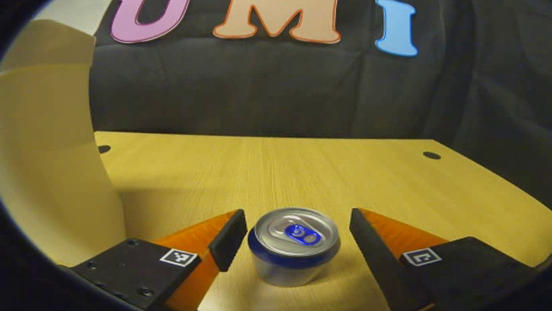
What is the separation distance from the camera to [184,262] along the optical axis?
0.076m

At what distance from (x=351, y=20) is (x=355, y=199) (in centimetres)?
55.5

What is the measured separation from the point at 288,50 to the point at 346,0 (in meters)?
0.264

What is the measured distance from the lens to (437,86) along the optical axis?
578 mm

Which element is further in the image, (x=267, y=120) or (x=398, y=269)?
(x=267, y=120)

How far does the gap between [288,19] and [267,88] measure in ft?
0.769

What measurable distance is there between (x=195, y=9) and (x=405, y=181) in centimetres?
75.8

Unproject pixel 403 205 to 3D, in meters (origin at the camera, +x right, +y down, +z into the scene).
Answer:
(0.237, 0.116, 0.340)

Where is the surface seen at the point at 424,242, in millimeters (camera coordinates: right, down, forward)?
(74, 55, 81)

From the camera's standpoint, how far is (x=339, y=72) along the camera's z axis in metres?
0.556

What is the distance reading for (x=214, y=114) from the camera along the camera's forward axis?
1.969ft

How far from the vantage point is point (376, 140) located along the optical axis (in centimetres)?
68.1

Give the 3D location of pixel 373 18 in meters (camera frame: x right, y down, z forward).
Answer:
(0.289, -0.470, 0.464)

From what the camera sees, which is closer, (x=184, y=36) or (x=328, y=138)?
(x=184, y=36)

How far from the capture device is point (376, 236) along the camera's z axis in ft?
0.332

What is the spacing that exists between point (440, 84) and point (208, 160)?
83.5 cm

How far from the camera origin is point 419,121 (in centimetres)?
65.1

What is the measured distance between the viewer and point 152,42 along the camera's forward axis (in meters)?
0.462

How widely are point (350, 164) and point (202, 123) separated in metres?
0.442

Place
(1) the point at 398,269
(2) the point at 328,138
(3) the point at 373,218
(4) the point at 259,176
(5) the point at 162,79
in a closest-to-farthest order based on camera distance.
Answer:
(1) the point at 398,269 → (3) the point at 373,218 → (4) the point at 259,176 → (5) the point at 162,79 → (2) the point at 328,138

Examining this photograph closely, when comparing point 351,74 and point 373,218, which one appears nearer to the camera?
point 373,218

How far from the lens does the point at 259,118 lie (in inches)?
24.29

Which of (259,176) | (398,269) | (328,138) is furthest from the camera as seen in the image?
(328,138)
